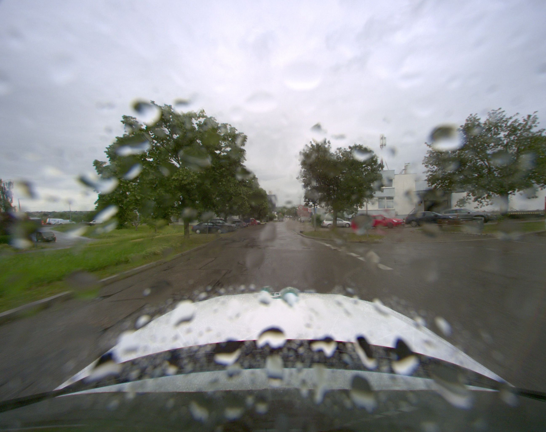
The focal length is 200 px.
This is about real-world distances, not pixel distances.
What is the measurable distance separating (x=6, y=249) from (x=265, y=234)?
40.9 meters

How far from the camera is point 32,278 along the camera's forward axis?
4635 millimetres

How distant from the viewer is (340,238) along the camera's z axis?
42.8 ft

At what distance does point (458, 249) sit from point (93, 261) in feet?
42.1

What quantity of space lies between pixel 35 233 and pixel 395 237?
48.4 meters

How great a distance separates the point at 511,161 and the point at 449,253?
12.8 metres

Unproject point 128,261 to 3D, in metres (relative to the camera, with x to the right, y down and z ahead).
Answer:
(-5.17, 1.59, 7.12)

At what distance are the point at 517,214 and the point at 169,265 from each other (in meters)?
45.4

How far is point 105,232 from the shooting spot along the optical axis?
178 ft

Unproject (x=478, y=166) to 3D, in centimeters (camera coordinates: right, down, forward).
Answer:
(1350, -319, 1365)

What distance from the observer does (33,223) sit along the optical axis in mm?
35911

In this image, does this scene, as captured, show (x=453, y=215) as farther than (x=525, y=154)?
Yes

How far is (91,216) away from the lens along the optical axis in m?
68.0

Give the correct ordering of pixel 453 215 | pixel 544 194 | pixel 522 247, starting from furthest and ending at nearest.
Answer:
pixel 544 194 → pixel 453 215 → pixel 522 247

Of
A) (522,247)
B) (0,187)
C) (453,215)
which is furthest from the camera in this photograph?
(0,187)

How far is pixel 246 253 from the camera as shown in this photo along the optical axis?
861 centimetres

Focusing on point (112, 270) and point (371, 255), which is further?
point (371, 255)

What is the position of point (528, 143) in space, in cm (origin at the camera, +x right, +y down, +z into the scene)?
(1582, -441, 1284)

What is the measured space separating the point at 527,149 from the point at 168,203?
21216mm

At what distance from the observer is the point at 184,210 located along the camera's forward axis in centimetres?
1228

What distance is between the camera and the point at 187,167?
39.6ft

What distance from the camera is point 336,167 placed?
573 inches

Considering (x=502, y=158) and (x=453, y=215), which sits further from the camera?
(x=453, y=215)
